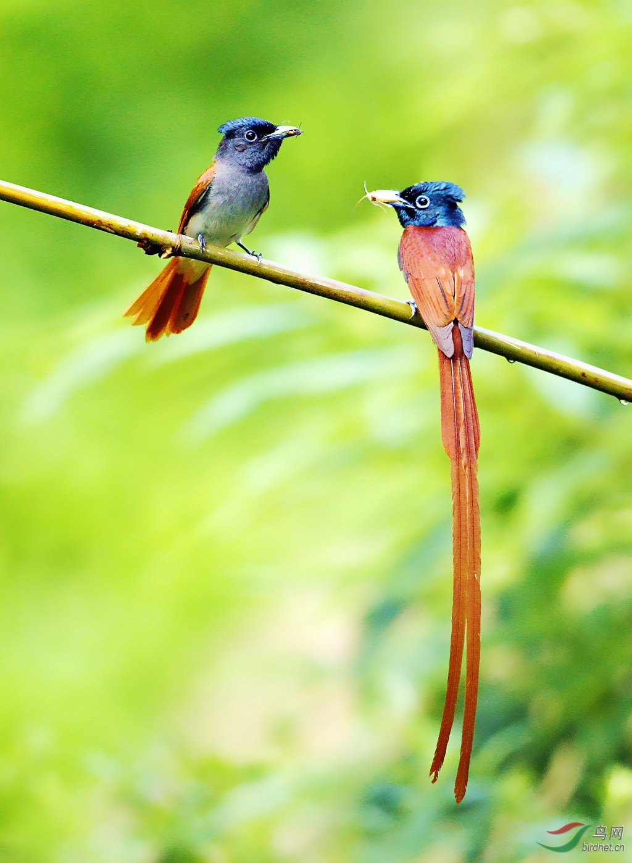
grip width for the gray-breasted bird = 7 centimetres.
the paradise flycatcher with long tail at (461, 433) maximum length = 33 centimetres.
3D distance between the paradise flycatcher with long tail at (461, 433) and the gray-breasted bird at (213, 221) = 39 centimetres.
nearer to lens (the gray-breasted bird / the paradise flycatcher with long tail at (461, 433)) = The paradise flycatcher with long tail.
